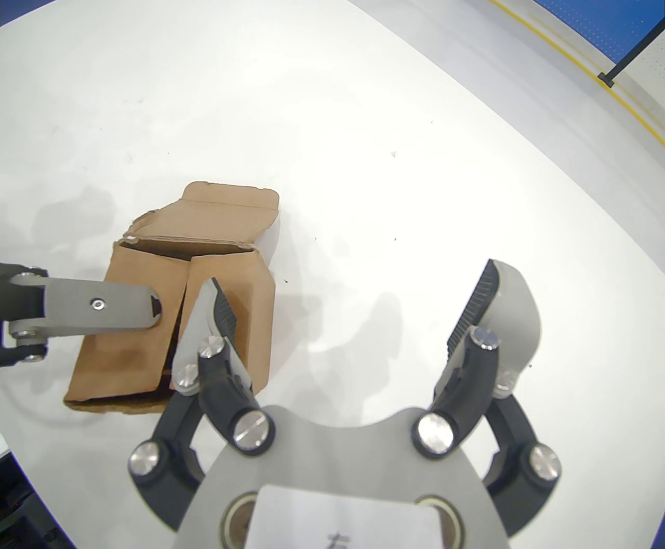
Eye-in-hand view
Guess how far the carton at pixel (129, 276) is from the lens.
127 mm
Quick sanity check: pixel (170, 187) more than 100 mm out from the camera? Answer yes or no.
yes
What's the distance from my viewpoint to pixel (98, 260)?
190 mm
Is pixel (434, 247) more than 400 mm from where the picture was taken? Answer yes or no.
no
How far is pixel (524, 253) from me, looking through this camera?
269 mm
Please report the distance between the lens and pixel (207, 249).
134 mm
